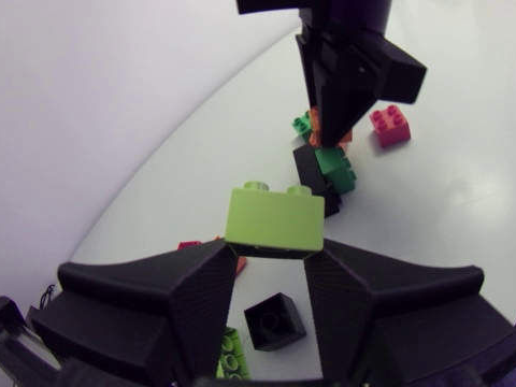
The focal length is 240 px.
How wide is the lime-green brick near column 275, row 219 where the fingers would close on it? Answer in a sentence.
I'd estimate 19 millimetres.
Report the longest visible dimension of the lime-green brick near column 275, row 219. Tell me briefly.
Somewhere around 33 millimetres.
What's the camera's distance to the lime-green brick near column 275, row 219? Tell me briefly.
Depth: 81 millimetres.
